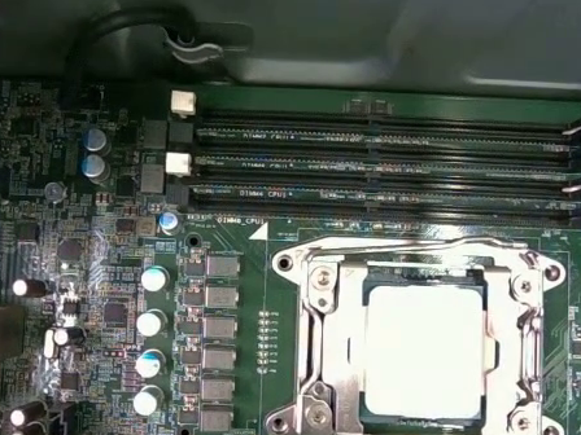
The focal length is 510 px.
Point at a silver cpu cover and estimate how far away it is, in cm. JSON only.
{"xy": [418, 338], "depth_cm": 17.0}
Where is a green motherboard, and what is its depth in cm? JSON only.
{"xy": [64, 228], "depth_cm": 18.0}
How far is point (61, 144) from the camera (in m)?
0.181
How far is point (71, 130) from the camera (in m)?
0.182
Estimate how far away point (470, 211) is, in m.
0.179
